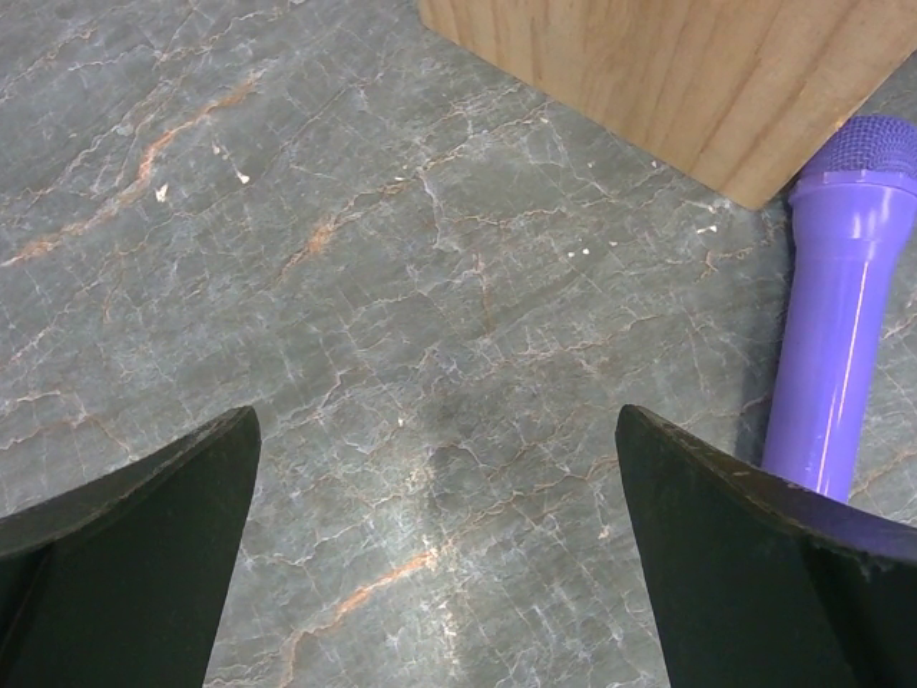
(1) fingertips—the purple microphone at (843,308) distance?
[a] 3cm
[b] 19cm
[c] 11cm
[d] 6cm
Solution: [b] 19cm
